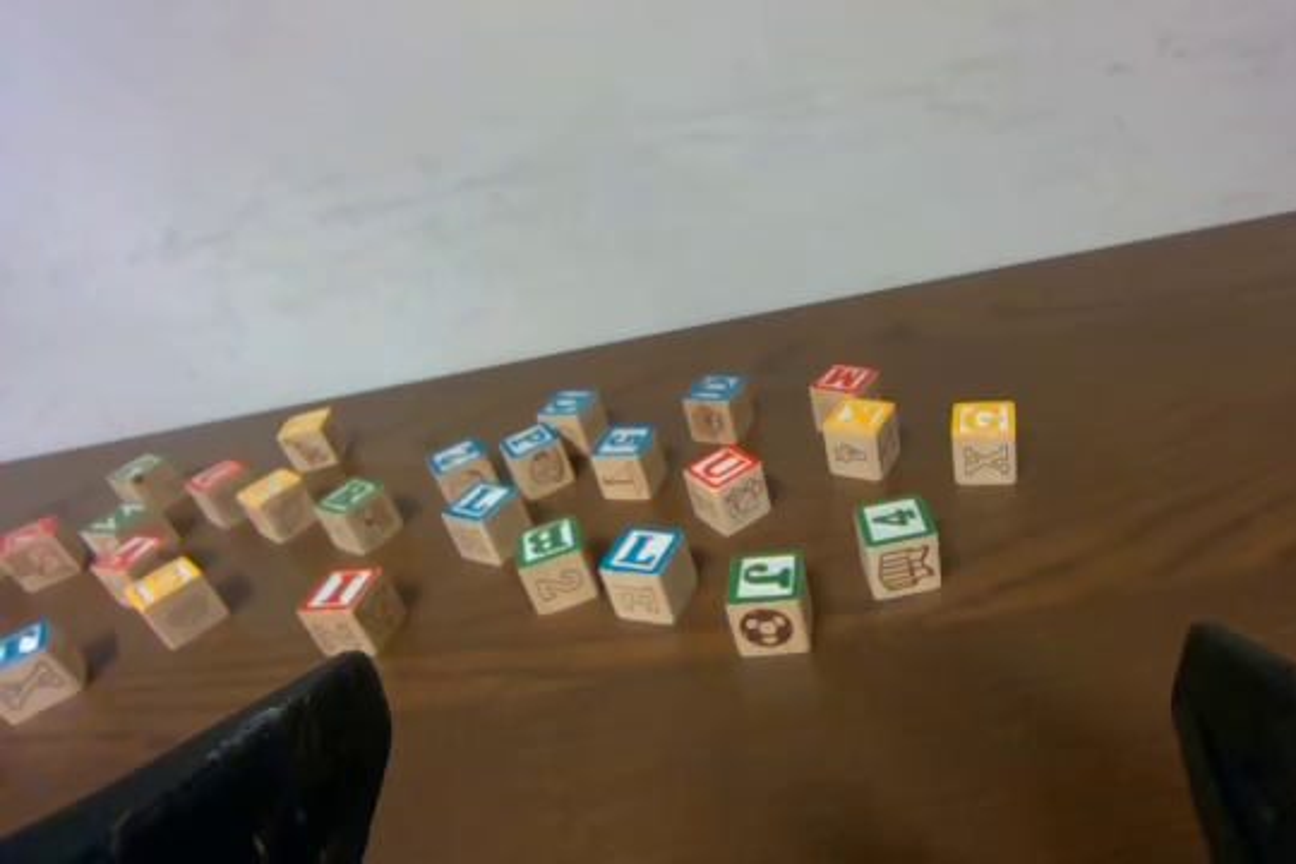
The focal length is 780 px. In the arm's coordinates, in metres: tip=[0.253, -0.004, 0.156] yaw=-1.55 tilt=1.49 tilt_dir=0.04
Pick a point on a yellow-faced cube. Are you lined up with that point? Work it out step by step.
Yellow-faced cube: at (860, 433)
Where the gripper would land, going straight down: below the picture
Offset right in the picture ≈ 0.025 m
Offset up in the picture ≈ 0.280 m
Picture right, in the arm's axes = (cos(yaw), sin(yaw)) = (cos(-1.55), sin(-1.55)) = (0.021, -1.000)
Picture up, in the arm's axes = (-sin(yaw), cos(yaw)) = (1.000, 0.021)
Move = offset right * picture right + offset up * picture up = 0.025 * (0.021, -1.000) + 0.280 * (1.000, 0.021) = (0.281, -0.019) m
New position = tip + move = (0.253, -0.004) + (0.281, -0.019) = (0.534, -0.023) m
Length of the move = sqrt(0.281^2 + (-0.019)^2) = 0.282 m
Lined up (within 0.02 m)? 0.282 >= 0.02, so no
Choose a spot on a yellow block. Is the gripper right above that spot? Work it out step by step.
Yellow block: at (985, 418)
Where the gripper would land, going straight down: below the picture
Offset right in the picture ≈ 0.087 m
Offset up in the picture ≈ 0.273 m
Picture right, in the arm's axes = (cos(yaw), sin(yaw)) = (cos(-1.55), sin(-1.55)) = (0.021, -1.000)
Picture up, in the arm's axes = (-sin(yaw), cos(yaw)) = (1.000, 0.021)
Move = offset right * picture right + offset up * picture up = 0.087 * (0.021, -1.000) + 0.273 * (1.000, 0.021) = (0.275, -0.081) m
New position = tip + move = (0.253, -0.004) + (0.275, -0.081) = (0.528, -0.085) m
Length of the move = sqrt(0.275^2 + (-0.081)^2) = 0.287 m
Lined up (within 0.02 m)? 0.287 >= 0.02, so no
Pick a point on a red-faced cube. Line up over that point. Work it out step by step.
Red-faced cube: at (728, 483)
Where the gripper would land, going straight down: below the picture
Offset right in the picture ≈ -0.043 m
Offset up in the picture ≈ 0.255 m
Picture right, in the arm's axes = (cos(yaw), sin(yaw)) = (cos(-1.55), sin(-1.55)) = (0.021, -1.000)
Picture up, in the arm's axes = (-sin(yaw), cos(yaw)) = (1.000, 0.021)
Move = offset right * picture right + offset up * picture up = -0.043 * (0.021, -1.000) + 0.255 * (1.000, 0.021) = (0.254, 0.048) m
New position = tip + move = (0.253, -0.004) + (0.254, 0.048) = (0.507, 0.044) m
Length of the move = sqrt(0.254^2 + 0.048^2) = 0.258 m
Already lined up (within 0.02 m)? 0.258 >= 0.02, so no
